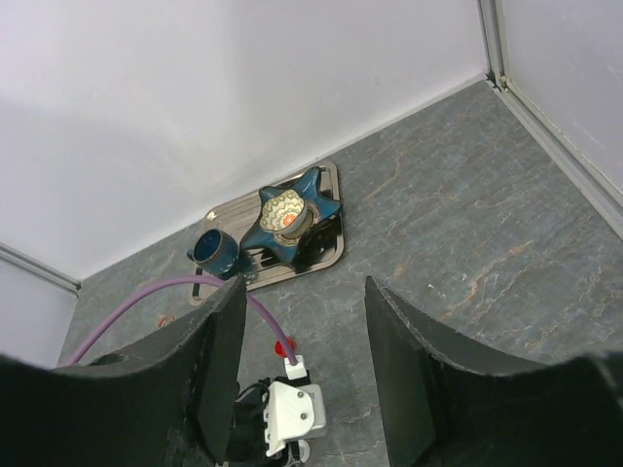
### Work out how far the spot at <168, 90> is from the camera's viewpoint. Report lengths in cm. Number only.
70.8

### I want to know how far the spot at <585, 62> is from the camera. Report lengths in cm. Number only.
46.1

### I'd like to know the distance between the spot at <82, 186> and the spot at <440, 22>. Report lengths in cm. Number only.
80.9

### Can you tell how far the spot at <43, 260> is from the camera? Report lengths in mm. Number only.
1006

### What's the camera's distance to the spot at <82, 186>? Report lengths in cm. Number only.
84.5

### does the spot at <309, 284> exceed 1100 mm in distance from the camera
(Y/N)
N

